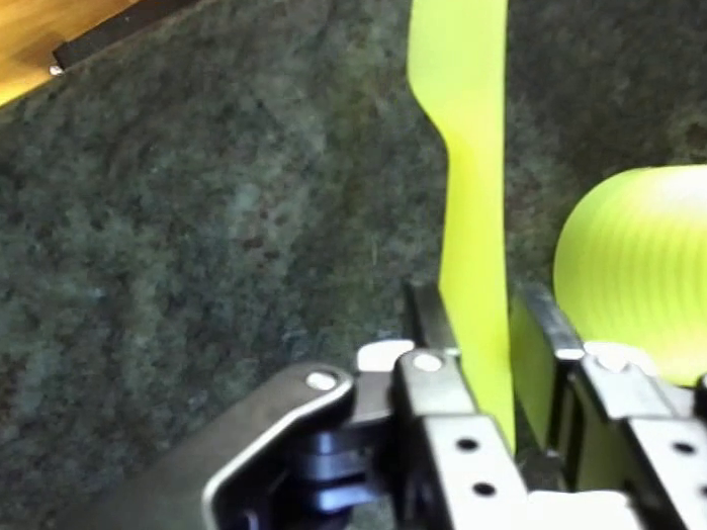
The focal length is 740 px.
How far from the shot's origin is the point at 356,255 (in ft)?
0.81

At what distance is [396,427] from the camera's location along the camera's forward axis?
0.12 metres

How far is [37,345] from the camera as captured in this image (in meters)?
0.23

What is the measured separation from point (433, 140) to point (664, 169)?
2.99 inches

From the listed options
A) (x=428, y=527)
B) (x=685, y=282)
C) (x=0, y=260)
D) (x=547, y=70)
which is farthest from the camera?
(x=547, y=70)

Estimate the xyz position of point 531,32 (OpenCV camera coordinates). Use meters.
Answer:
(0.062, -0.081, 0.259)

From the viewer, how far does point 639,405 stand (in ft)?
0.38

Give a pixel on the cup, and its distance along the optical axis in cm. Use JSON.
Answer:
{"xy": [656, 263], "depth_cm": 21.1}

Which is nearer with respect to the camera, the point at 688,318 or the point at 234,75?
the point at 688,318

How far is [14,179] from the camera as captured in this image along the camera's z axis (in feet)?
0.76

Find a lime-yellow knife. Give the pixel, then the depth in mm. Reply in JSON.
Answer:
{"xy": [459, 91], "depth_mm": 170}

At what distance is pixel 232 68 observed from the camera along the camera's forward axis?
242mm

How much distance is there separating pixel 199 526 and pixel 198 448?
1.5 cm

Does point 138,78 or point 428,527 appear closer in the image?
point 428,527

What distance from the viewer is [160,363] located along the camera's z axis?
0.24 metres

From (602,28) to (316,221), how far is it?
0.403 ft

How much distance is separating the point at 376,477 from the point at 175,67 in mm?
164

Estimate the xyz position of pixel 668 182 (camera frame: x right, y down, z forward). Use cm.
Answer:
(9.6, -2.5, 22.9)

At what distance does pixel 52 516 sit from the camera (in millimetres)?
232
